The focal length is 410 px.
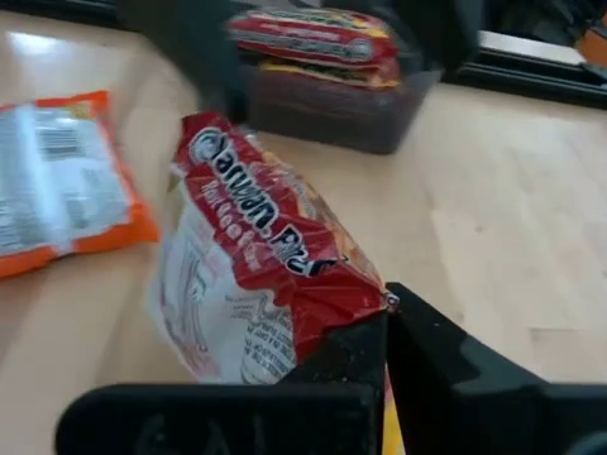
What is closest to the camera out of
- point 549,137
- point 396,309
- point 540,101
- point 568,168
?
point 396,309

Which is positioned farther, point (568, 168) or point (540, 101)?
point (540, 101)

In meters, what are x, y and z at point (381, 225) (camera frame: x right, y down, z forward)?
(0.055, -0.001, 0.283)

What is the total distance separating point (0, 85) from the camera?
0.332 metres

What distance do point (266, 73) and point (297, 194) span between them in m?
0.209

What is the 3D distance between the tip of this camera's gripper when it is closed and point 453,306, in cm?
15.8

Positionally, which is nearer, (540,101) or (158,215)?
(158,215)

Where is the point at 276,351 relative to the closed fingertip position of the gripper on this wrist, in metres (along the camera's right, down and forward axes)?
(-0.027, 0.010, -0.012)

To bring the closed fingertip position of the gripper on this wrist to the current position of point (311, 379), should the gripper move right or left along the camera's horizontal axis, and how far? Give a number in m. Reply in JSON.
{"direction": "left", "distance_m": 0.019}

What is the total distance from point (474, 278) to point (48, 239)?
24.8 centimetres

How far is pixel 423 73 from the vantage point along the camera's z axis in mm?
288

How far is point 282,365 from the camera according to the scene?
94mm

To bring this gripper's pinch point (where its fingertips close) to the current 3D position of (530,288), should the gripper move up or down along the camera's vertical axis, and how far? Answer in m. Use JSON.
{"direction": "down", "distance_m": 0.023}

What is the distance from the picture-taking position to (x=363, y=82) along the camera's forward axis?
0.301 metres

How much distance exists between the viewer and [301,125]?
0.326 metres

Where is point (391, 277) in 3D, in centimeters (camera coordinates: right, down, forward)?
(5.6, 3.2, 25.5)

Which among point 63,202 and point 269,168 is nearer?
point 269,168

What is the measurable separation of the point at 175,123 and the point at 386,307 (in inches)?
11.29

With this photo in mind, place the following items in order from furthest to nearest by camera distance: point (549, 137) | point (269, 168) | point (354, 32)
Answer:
point (549, 137) > point (354, 32) > point (269, 168)

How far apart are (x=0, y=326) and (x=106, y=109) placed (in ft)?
0.518

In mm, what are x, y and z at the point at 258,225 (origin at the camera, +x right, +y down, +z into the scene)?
(-12, 0, 112)

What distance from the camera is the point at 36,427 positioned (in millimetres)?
179

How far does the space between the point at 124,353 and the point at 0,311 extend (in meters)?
0.064

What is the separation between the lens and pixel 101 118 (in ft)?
0.922

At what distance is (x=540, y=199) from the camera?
329 mm

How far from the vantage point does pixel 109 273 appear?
0.762 feet
